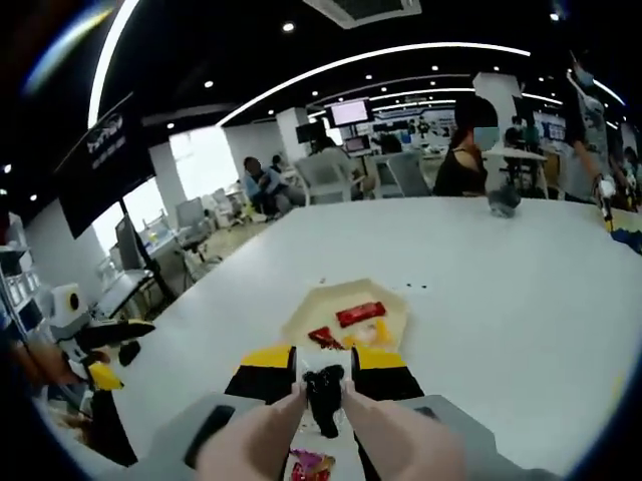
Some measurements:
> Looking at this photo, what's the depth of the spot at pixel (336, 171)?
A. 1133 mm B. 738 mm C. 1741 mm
C.
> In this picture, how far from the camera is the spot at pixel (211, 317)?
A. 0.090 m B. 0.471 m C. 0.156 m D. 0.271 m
B.
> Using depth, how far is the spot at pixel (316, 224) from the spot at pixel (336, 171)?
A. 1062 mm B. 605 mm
A.
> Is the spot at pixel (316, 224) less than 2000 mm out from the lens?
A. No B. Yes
B.
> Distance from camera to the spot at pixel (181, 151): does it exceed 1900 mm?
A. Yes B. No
A.
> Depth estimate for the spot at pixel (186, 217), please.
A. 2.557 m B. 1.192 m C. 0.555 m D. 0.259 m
A.
